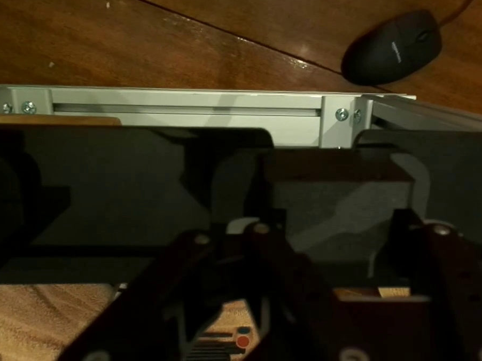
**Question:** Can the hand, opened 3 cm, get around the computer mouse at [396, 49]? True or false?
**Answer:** false

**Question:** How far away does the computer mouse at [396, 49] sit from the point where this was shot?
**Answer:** Its depth is about 40.8 cm.

